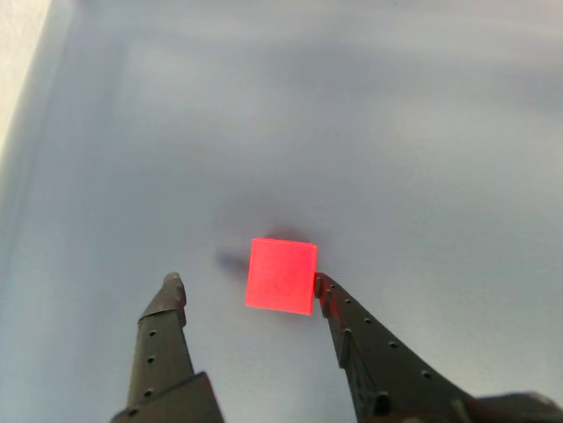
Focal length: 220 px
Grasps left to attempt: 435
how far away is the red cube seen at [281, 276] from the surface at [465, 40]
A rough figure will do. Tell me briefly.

21 centimetres or so.

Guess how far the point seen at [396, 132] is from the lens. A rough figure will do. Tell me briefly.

Roughly 15 centimetres from the viewpoint.

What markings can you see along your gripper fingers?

There are small round dots or holes running along the dark fingers.

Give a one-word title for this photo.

Gripping

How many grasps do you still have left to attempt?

I have 435 grasps left to attempt.

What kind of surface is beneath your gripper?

It is a smooth, plain blue-grey surface with a pale edge at the left.

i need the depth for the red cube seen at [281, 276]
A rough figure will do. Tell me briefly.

Approximately 12 centimetres.

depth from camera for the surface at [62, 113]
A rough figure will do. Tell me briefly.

Depth: 16 centimetres.

